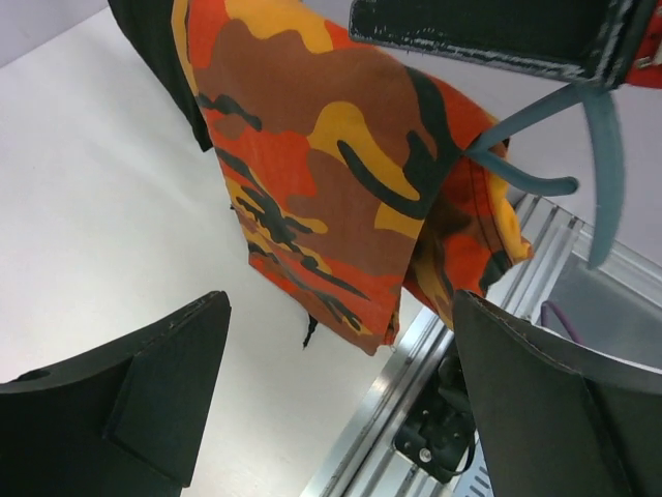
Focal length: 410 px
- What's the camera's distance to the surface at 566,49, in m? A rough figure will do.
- 0.10m.
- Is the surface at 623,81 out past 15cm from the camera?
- No.
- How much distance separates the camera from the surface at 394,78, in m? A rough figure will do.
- 0.18m.
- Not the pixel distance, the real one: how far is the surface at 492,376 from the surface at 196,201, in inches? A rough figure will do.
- 20in.
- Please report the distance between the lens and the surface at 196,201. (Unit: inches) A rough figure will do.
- 21in.
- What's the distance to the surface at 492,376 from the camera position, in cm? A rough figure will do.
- 11cm.
